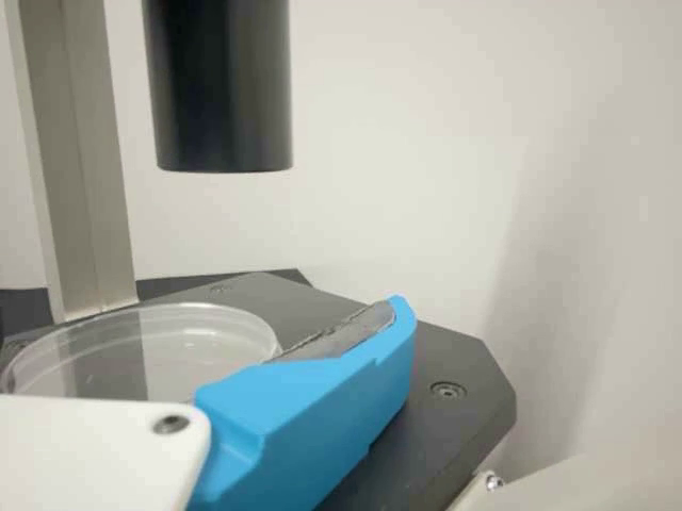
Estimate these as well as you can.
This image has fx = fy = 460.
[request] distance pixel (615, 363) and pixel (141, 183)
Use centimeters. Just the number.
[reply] 71.4
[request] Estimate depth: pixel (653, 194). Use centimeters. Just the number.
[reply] 53.9
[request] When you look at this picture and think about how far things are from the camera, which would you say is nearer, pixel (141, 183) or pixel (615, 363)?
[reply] pixel (615, 363)
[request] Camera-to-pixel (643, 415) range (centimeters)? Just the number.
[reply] 56.8
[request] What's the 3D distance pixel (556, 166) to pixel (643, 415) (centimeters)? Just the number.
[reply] 32.0
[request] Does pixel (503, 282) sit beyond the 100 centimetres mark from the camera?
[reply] No
